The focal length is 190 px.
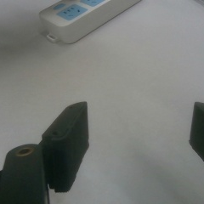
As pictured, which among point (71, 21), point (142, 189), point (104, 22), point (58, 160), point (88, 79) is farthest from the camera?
point (104, 22)

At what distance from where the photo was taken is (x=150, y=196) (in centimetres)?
13.4

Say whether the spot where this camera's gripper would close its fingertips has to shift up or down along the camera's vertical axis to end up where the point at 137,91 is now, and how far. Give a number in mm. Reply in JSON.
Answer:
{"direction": "up", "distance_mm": 20}

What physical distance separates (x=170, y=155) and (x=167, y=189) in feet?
0.090

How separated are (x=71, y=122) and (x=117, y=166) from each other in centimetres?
8.8

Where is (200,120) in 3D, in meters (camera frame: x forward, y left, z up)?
(0.087, -0.050, -0.009)

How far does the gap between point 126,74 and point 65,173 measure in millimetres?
153

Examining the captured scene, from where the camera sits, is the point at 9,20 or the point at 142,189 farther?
the point at 9,20

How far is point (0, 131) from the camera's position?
195mm

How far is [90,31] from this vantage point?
0.856ft

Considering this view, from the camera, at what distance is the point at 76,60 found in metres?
0.235

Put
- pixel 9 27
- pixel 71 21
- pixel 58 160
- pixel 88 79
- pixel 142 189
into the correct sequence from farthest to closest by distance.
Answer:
pixel 9 27 → pixel 71 21 → pixel 88 79 → pixel 142 189 → pixel 58 160

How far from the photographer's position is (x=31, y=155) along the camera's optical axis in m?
0.068

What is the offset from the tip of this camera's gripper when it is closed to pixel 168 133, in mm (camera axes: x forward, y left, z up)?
(48, -37, -20)

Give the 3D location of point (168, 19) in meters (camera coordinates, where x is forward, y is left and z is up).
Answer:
(0.253, -0.095, 0.118)

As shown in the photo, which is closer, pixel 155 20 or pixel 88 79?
pixel 88 79

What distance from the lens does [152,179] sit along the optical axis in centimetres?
14.0

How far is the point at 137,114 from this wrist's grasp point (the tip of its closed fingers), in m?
0.066

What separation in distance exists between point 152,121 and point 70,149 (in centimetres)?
11.2

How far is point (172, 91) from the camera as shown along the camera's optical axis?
0.599 ft

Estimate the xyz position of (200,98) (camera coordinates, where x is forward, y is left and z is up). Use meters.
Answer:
(0.172, -0.097, 0.004)

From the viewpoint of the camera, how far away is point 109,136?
0.168 metres

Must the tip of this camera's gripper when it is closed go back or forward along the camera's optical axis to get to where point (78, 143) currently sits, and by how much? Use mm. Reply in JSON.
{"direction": "back", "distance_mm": 26}

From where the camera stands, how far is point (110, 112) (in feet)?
0.599

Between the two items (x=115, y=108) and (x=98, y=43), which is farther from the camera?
(x=98, y=43)

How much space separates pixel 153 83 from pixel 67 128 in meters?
0.139

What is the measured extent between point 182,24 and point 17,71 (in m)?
0.225
